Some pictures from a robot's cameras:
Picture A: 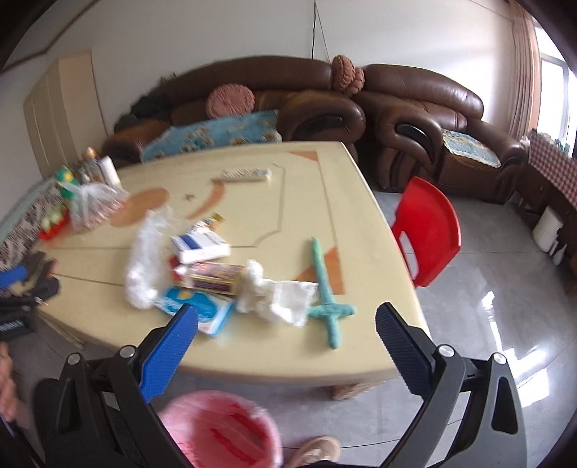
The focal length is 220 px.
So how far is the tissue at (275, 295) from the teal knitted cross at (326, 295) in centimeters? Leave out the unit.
7.6

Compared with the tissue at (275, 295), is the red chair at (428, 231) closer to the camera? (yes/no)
no

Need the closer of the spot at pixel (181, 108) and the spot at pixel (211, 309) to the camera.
spot at pixel (211, 309)

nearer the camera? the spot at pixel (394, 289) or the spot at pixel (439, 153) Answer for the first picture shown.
spot at pixel (394, 289)

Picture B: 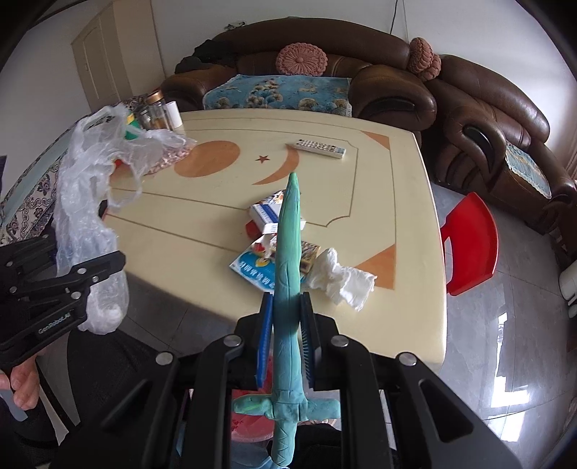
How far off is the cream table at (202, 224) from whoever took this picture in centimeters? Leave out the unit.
44.8

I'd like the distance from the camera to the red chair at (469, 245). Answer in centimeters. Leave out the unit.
44.6

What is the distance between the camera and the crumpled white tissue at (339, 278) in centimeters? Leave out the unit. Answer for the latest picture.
31.5

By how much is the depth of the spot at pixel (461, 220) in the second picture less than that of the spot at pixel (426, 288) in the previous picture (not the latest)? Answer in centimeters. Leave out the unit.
30.9

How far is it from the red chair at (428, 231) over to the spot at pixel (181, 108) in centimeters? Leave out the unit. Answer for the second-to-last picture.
195.8

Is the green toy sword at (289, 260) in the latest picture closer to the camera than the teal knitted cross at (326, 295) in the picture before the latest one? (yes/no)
yes

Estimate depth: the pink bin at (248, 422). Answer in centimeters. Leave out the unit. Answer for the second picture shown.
44.8

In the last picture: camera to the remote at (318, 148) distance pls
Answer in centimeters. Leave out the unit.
56.4

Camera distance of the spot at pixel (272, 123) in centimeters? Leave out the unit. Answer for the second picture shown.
70.9

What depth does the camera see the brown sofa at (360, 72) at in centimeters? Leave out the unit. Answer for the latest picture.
104.5

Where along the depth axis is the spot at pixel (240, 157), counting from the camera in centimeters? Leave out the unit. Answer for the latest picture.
58.3

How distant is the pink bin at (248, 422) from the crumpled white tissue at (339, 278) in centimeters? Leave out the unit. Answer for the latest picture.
48.7

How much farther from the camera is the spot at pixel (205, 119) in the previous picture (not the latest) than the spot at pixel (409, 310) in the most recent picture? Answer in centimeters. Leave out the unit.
115.0

